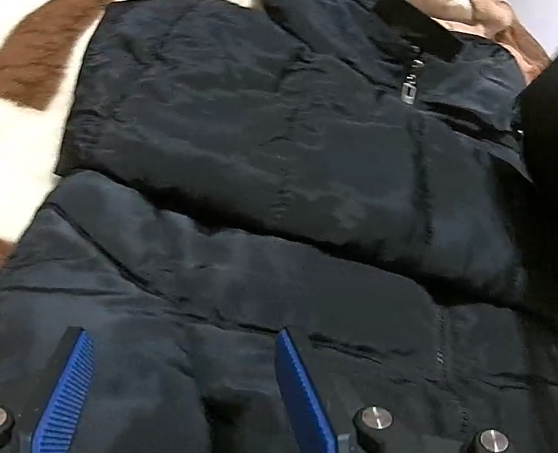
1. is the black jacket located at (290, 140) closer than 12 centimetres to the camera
No.
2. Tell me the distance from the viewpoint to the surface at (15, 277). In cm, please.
~13.8 centimetres.
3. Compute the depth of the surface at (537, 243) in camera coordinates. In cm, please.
~28.9 centimetres.
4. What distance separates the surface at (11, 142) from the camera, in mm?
~205 millimetres.
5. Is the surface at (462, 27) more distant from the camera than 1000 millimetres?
No.
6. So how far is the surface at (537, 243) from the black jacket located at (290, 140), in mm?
~217 millimetres.
